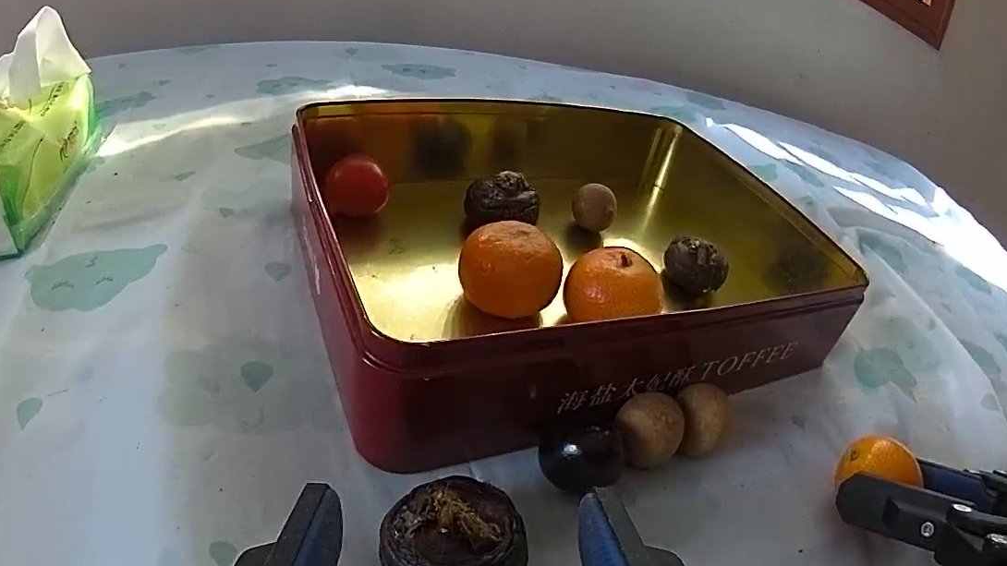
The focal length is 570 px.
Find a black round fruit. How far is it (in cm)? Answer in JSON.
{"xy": [580, 459], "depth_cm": 16.2}
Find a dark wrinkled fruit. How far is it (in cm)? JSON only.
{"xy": [453, 556], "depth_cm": 13.2}
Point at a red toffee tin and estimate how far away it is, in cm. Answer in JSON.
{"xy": [594, 371], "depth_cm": 16.5}
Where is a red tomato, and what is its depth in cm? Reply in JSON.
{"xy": [356, 184], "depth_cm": 25.3}
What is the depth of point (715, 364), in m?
0.19
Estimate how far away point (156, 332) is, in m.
0.19
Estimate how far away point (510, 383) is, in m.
0.15
